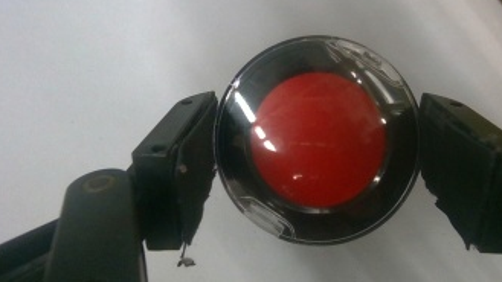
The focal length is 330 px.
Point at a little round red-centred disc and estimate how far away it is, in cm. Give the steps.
Pixel: (318, 145)
Edge pixels: (318, 72), (318, 208)
Size in the image = 208 - 72 = 136 px
Physical size ≈ 3.4 cm
Distance from the camera = focal length * physical size / size in the image = 330 * 3.4 / 136 = 8.2 cm
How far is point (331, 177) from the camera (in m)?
0.082
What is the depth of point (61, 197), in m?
0.142
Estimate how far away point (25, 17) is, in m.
0.151
